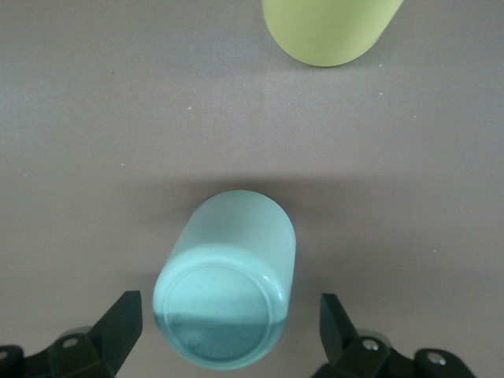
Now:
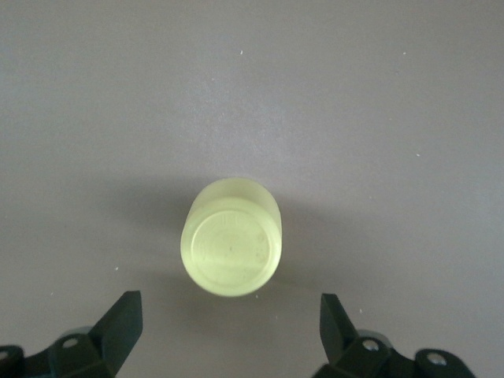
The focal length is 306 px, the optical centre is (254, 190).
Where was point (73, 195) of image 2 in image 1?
[109, 28]
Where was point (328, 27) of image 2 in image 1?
out of view
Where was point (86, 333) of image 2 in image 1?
on the gripper
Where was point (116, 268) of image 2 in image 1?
[188, 108]
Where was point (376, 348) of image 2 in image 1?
on the gripper
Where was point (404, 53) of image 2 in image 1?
out of view
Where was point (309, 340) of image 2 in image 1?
[465, 136]
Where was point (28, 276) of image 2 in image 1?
[88, 149]
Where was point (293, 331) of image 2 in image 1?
[441, 130]
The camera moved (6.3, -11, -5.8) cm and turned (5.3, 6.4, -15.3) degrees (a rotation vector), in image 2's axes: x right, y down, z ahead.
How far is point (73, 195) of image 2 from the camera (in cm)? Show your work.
Match in image 1: (109, 28)
Lens distortion: small
Corrected for the turn = (109, 28) rotated by (-5.3, -6.4, 15.3) degrees = (119, 19)
Parallax in y = 19 - 195 = -176 px
Pixels from centre = 19 - 190 = -171 px
Depth = (focal length · move down - pixels from centre · move ahead) / parallax = (306 · (-11) - (-171) · (-5.8)) / (-176) = (-3366 - 991.8) / (-176) = -4357.8 / (-176) = 24.8 cm
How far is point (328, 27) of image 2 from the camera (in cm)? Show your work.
Match in image 1: out of view, so can't triangulate
Estimated depth ≈ 24.2 cm
